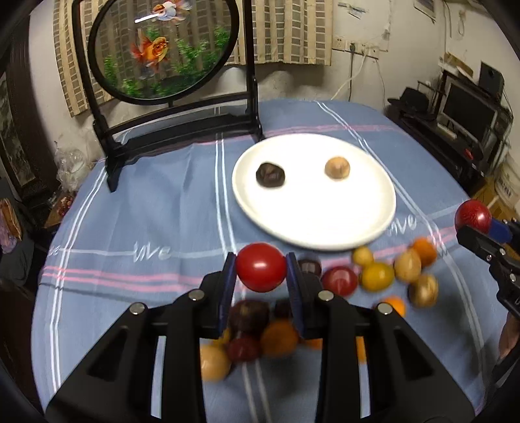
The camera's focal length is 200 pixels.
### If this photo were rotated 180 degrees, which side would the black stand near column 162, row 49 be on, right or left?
right

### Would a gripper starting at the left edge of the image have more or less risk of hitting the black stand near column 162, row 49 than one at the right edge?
more

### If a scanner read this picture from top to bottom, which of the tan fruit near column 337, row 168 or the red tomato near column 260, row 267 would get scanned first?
the tan fruit

